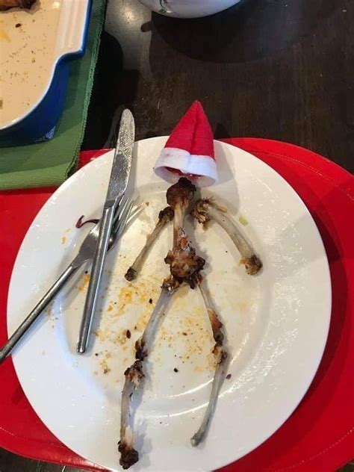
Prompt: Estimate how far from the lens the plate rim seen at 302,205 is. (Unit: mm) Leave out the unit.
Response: 602

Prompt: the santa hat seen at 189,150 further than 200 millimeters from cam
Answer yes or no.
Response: Yes

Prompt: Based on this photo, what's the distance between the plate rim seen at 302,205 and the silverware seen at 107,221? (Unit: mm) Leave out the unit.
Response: 167

